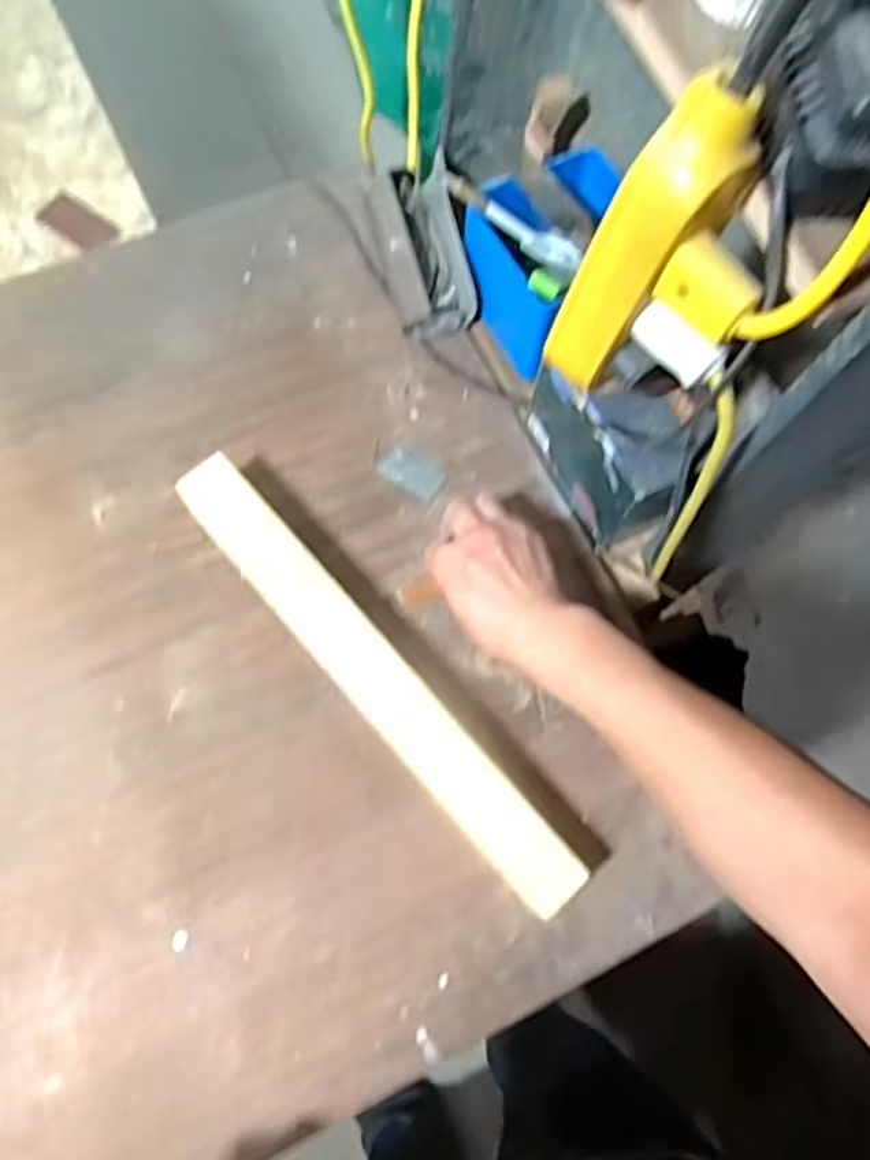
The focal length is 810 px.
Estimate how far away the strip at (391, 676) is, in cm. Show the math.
Edge pixels: (193, 467), (569, 902)
True size ≈ 40.8 cm
Size in the image = √((569 − 193)² + (902 − 467)²) = 575 px
Depth = focal length × true size / size in the image = 810 × 40.8 / 575 = 57.5 cm
